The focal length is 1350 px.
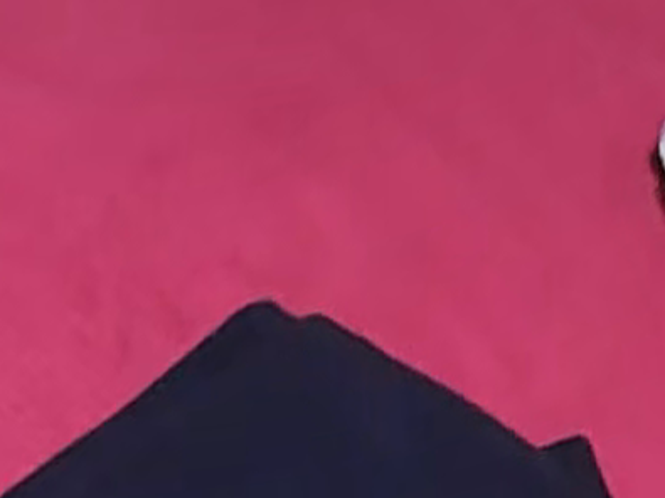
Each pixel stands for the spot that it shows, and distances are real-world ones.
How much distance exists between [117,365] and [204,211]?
8.0cm

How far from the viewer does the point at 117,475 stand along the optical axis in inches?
16.62

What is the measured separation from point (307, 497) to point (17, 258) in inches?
6.39

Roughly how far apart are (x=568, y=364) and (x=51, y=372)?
0.613 feet

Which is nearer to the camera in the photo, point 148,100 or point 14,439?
point 14,439

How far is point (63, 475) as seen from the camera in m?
0.425

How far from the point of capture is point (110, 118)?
0.582 meters

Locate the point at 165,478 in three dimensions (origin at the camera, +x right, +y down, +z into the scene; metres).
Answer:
(-0.052, 0.072, 0.420)

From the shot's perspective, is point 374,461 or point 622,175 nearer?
point 374,461

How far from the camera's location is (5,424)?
18.66 inches

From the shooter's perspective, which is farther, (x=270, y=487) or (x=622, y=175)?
(x=622, y=175)

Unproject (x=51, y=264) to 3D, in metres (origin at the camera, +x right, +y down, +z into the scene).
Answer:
(-0.105, 0.006, 0.504)

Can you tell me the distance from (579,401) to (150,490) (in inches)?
6.25

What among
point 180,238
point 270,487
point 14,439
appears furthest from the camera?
point 180,238

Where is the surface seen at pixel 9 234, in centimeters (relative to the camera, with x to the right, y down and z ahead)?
(-12.4, -0.5, 51.6)

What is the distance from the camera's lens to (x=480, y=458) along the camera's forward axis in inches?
17.20

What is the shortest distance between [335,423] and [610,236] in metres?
0.172

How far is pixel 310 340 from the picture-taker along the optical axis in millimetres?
467

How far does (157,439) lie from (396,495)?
0.079 m

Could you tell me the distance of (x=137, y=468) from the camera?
423mm

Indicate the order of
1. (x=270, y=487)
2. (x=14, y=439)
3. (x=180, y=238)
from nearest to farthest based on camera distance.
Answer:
(x=270, y=487), (x=14, y=439), (x=180, y=238)

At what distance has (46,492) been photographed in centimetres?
41.8

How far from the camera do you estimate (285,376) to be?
453 millimetres
